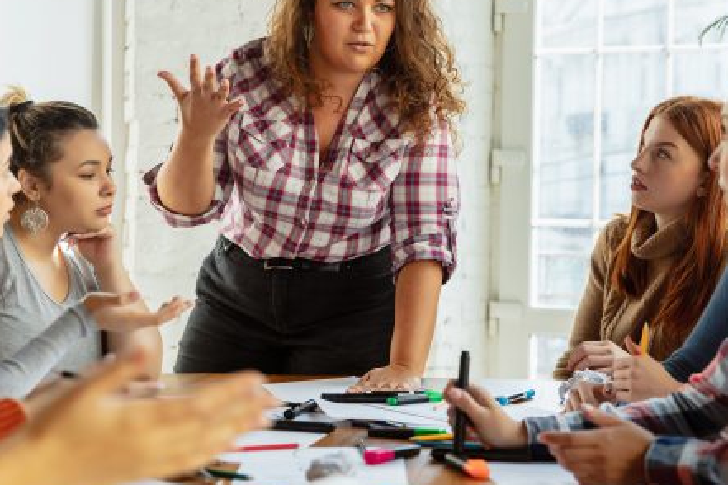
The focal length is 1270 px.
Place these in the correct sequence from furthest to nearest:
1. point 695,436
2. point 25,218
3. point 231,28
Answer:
point 231,28 > point 25,218 > point 695,436

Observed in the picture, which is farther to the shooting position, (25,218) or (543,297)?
(543,297)

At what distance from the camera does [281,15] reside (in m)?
2.66

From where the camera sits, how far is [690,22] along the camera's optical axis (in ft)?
13.9

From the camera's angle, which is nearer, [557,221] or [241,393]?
[241,393]

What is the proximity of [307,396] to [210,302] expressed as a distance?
57 cm

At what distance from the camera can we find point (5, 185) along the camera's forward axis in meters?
1.86

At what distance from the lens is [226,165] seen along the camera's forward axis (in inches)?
104

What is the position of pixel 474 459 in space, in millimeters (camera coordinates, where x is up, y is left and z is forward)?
(-277, -141, 1629)

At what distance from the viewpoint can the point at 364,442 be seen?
176 cm

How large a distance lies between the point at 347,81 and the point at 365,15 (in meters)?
0.17

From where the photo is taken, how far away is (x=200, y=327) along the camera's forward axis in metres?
2.65

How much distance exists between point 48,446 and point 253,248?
1.69 metres

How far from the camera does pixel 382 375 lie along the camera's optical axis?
228 cm

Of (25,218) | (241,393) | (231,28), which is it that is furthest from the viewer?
(231,28)

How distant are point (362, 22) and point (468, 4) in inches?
71.4

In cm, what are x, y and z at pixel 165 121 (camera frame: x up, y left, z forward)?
(40, 65, 415)

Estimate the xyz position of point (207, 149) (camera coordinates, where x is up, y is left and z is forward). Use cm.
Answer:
(18, 30, 243)

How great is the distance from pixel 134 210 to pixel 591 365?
2.31 m

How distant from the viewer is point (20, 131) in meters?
2.56

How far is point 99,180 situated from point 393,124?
0.60 m

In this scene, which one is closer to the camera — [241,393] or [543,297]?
[241,393]

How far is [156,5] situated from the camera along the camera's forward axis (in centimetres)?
413
